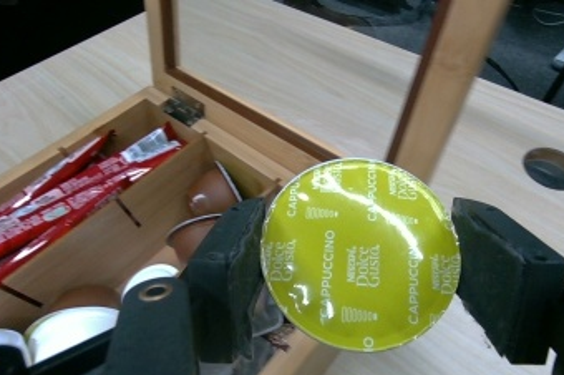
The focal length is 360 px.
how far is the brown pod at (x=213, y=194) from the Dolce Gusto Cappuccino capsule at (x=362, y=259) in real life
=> It comes to 178 millimetres.
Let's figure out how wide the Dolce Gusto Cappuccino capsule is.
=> Around 46 millimetres, I'd say.
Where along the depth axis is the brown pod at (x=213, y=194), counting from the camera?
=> About 239 millimetres.
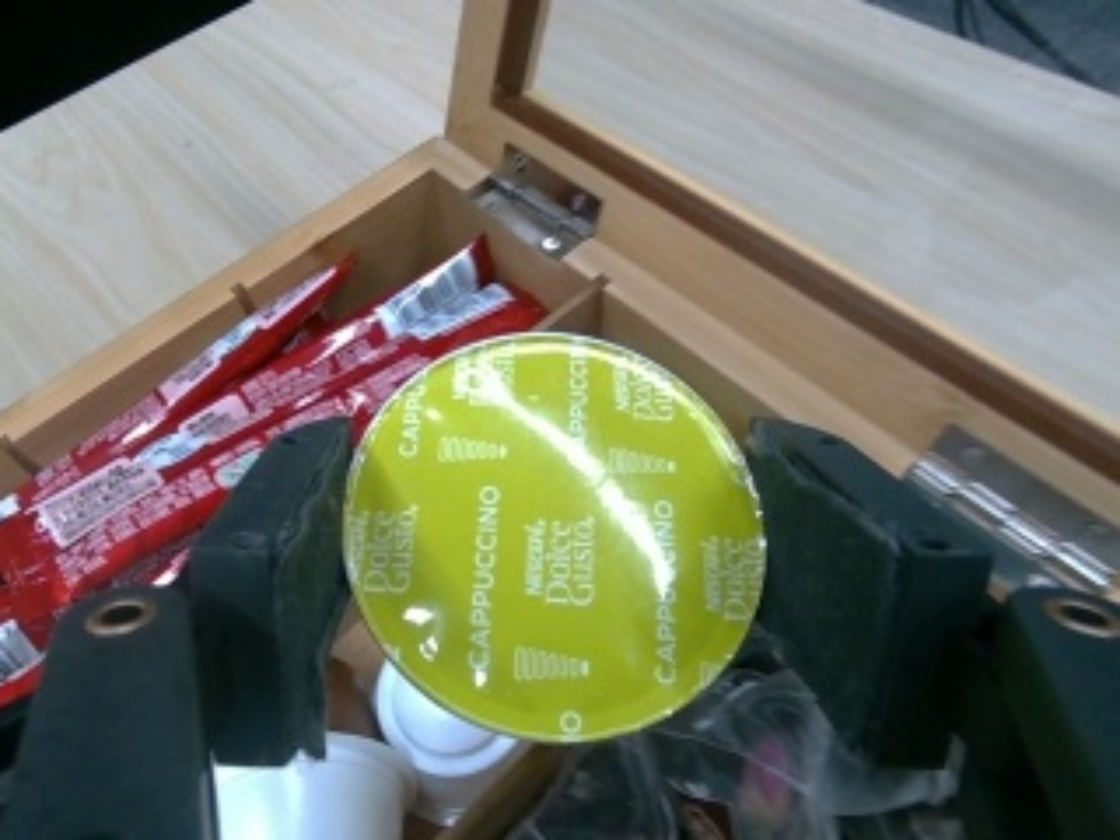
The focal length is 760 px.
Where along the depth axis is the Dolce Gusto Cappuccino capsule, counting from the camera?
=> About 84 millimetres.
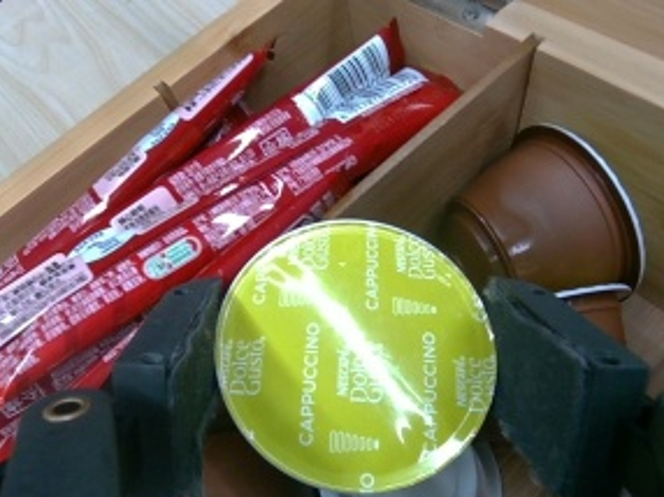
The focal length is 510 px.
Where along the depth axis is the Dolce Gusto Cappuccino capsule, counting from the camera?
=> About 85 millimetres.
